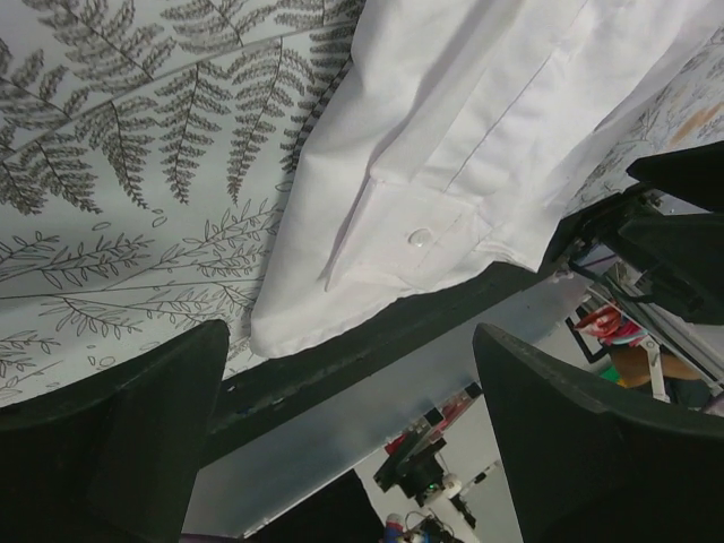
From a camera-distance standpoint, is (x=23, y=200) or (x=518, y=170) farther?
(x=518, y=170)

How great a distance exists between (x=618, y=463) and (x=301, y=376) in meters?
0.26

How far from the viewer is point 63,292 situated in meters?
0.14

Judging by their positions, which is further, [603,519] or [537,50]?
[537,50]

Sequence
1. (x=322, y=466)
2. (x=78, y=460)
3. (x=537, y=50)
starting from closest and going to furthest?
(x=78, y=460), (x=537, y=50), (x=322, y=466)

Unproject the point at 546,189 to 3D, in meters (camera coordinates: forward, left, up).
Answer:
(0.281, -0.123, 0.055)

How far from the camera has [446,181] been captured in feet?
0.67

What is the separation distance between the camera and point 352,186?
0.18 meters

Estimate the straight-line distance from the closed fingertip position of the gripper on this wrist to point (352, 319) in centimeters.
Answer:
9.1

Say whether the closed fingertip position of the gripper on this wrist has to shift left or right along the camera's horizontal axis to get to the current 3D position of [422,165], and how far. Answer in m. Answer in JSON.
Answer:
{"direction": "right", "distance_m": 0.030}

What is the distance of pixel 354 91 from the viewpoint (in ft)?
0.45

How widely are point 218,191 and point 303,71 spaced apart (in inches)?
1.85

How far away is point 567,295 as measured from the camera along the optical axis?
745 mm

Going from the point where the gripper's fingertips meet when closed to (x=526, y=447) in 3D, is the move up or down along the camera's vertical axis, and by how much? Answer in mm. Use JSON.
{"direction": "down", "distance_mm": 22}

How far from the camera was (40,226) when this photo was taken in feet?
0.39

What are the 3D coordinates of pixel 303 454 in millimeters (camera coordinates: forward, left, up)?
(492, 55, -198)

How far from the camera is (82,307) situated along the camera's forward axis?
14.9cm

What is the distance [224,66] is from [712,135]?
1.953ft

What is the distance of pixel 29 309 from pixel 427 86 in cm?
14.8

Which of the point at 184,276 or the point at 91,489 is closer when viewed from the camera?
the point at 91,489

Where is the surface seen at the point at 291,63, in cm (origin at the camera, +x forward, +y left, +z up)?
(12.8, 1.8, 6.1)

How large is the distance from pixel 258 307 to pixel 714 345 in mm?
781

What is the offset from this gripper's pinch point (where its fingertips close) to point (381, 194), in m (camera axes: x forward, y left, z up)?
(0.036, -0.013, 0.052)

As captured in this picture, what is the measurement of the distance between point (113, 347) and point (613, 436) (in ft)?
0.56

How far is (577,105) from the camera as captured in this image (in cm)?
21.1

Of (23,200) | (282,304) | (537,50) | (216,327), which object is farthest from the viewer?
(282,304)

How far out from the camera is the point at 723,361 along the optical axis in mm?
685
